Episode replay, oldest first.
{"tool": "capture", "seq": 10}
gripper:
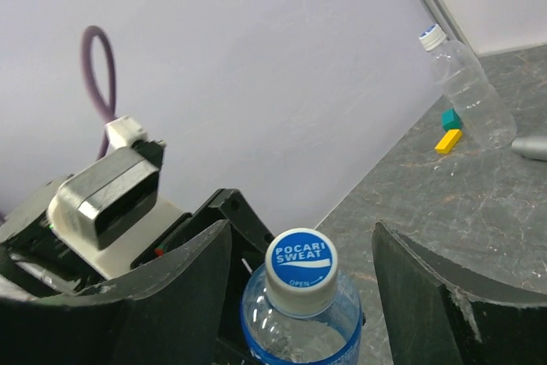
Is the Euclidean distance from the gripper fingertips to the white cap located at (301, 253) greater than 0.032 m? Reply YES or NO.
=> NO
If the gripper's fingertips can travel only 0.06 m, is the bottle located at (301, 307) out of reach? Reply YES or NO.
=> NO
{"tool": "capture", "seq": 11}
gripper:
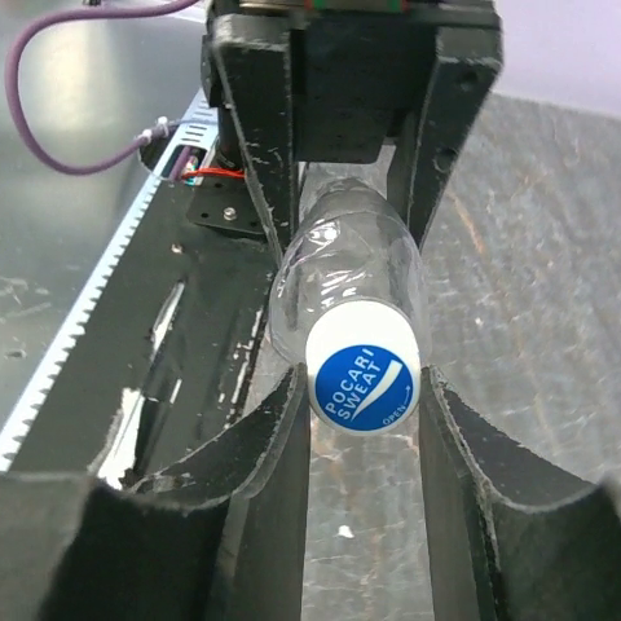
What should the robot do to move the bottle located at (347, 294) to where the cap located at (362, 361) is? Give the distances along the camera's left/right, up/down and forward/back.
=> 0.005 m right, then 0.017 m down, then 0.026 m back
